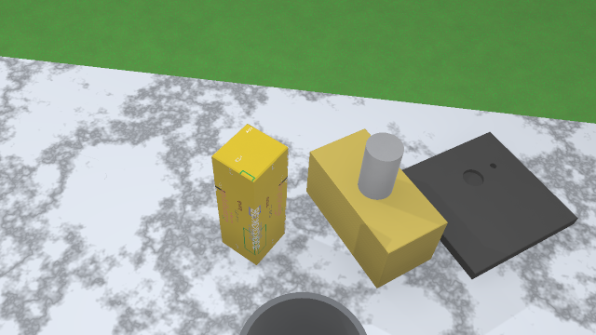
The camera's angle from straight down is 39°.
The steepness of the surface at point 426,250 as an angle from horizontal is 90°.
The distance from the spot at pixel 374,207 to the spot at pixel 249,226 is 9cm.
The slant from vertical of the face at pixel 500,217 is 90°.
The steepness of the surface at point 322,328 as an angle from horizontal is 85°.
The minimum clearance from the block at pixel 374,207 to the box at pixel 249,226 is 4cm.
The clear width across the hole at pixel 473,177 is 2cm.
